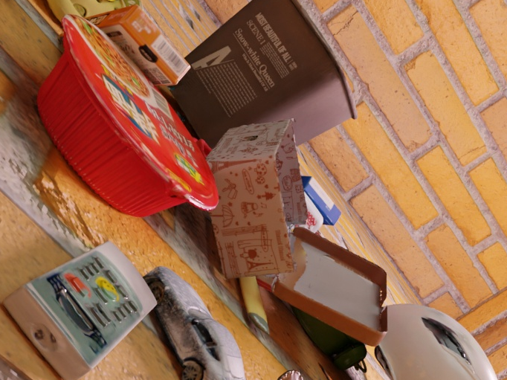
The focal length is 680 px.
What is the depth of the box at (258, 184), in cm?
90.2
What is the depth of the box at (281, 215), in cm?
76.3
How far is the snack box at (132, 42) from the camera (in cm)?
67.0
